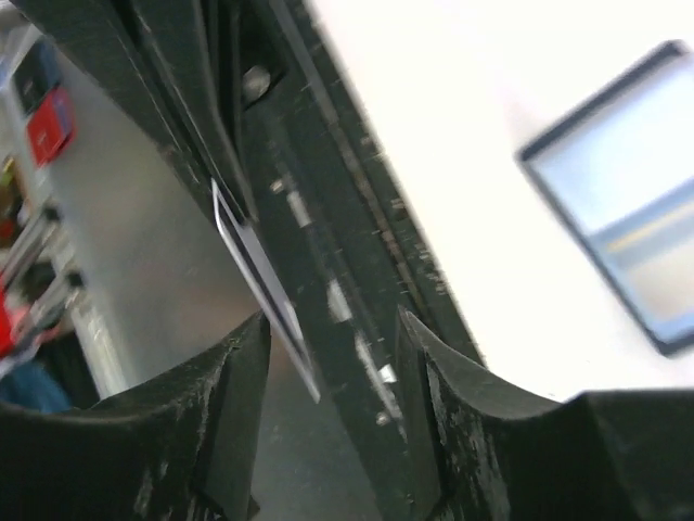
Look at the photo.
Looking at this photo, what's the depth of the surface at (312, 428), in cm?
44 cm.
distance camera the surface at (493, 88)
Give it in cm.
30 cm.
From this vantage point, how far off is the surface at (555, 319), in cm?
29 cm.
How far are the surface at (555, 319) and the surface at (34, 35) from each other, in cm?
81 cm.
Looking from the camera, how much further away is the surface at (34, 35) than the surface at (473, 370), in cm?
55 cm.
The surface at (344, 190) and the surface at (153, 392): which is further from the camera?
The surface at (344, 190).
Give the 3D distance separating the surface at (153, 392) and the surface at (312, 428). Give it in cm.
39 cm.
